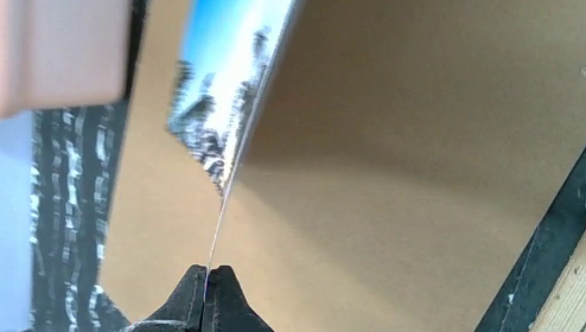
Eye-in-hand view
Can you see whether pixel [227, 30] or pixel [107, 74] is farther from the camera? Pixel [107, 74] is the farther one.
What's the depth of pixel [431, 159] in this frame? I'd estimate 25.2 cm.
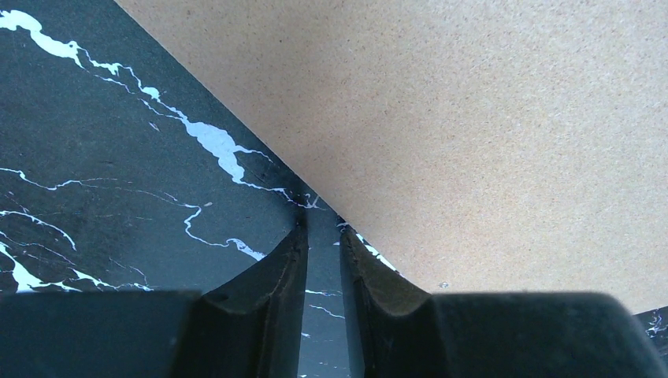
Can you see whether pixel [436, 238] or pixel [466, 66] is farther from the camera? Pixel [436, 238] is the farther one.
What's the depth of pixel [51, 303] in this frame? I'd estimate 3.3 cm.
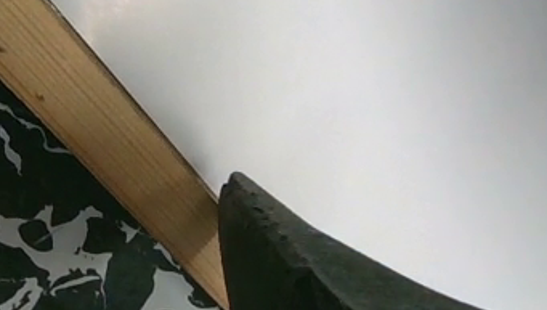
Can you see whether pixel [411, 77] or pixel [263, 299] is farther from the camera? Pixel [411, 77] is the farther one.
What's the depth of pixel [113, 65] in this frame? I'd estimate 14.2 cm.
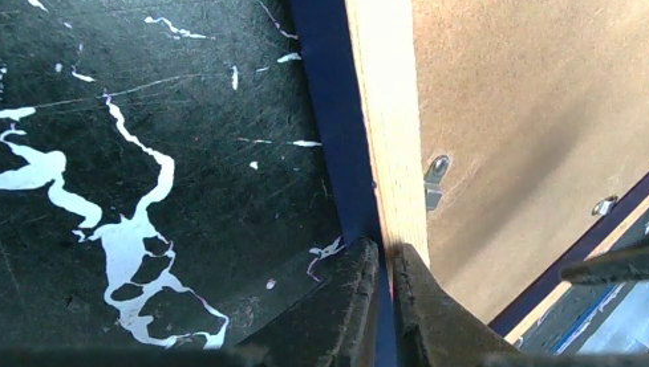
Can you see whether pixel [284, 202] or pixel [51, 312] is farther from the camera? Pixel [284, 202] is the farther one.
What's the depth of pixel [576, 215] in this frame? I'd estimate 25.1 cm.
